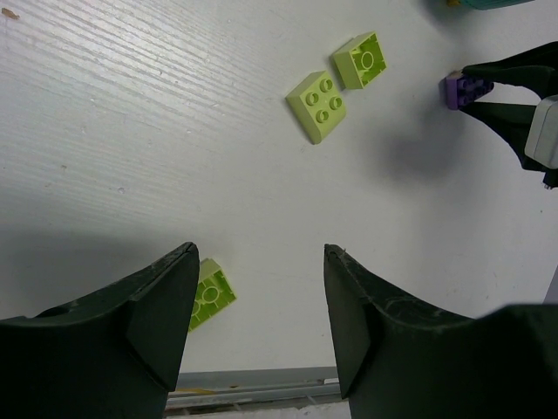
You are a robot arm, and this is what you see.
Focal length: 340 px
From the lens, the spot at pixel (523, 77) is about 27.8 centimeters away.
Seen from the camera, the spot at pixel (172, 323) lies at a depth of 11.1 centimeters.
Weighing the spot at pixel (479, 102) against the spot at pixel (367, 298) for camera distance, the nearer is the spot at pixel (367, 298).
